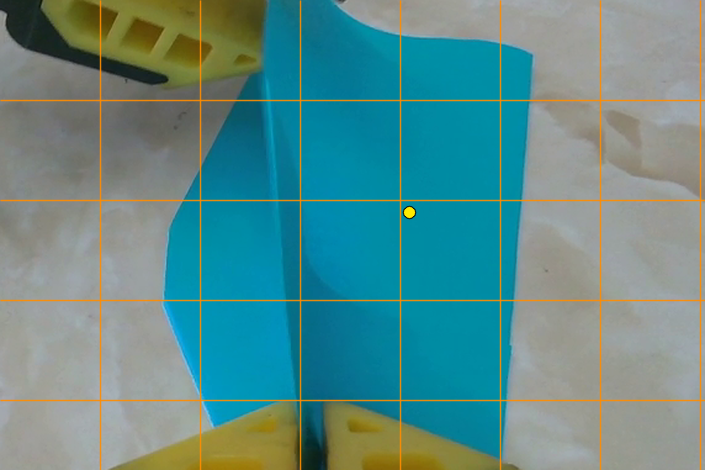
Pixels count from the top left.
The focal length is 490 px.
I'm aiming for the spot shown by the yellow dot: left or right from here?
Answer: right
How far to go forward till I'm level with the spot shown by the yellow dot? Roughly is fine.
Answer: roughly 5 cm
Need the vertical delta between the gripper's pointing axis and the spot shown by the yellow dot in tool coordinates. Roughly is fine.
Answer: up by 2 cm
